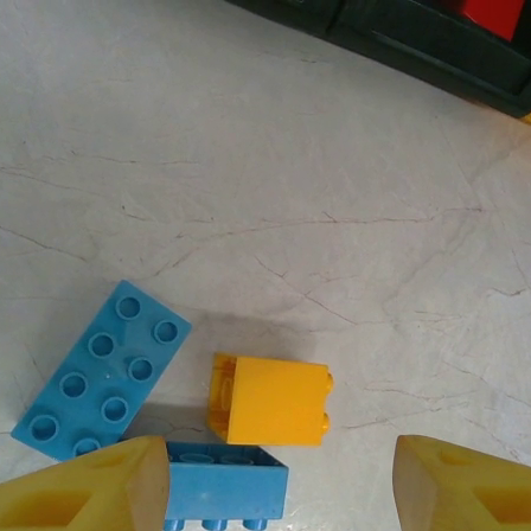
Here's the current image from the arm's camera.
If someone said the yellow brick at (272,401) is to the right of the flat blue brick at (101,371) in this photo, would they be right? yes
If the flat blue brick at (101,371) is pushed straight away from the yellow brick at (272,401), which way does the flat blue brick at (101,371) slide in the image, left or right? left
